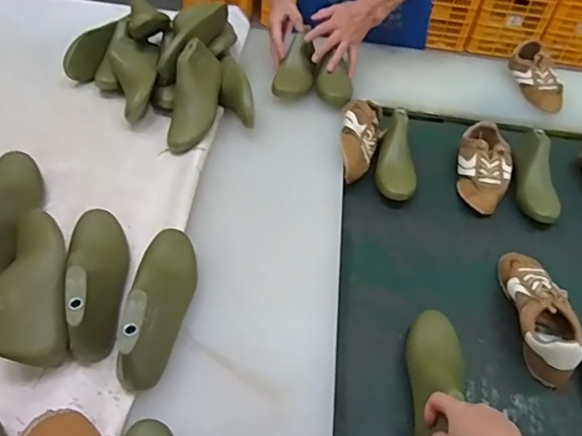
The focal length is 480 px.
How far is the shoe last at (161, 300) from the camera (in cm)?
59.4
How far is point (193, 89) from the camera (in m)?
0.823
